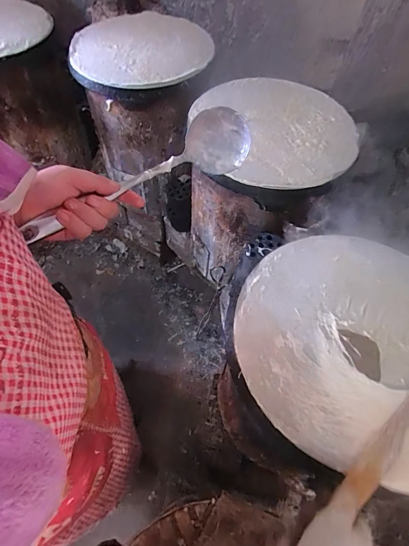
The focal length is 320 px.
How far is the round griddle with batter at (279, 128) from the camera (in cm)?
72.1
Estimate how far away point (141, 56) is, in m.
0.856
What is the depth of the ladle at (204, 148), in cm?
43.1
